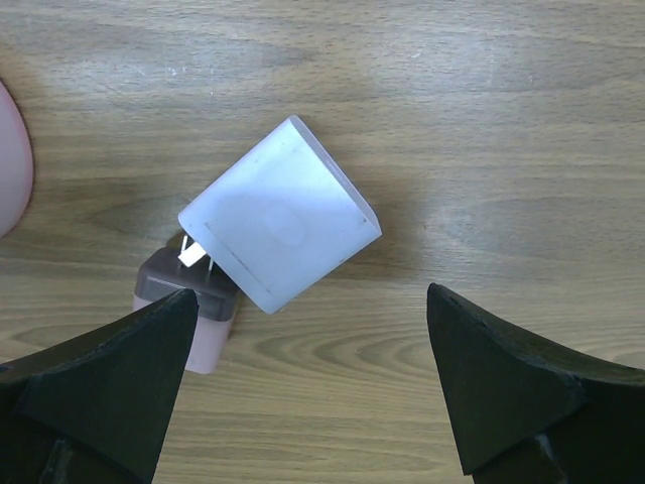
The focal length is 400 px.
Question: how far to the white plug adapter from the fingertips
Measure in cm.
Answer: 3.1 centimetres

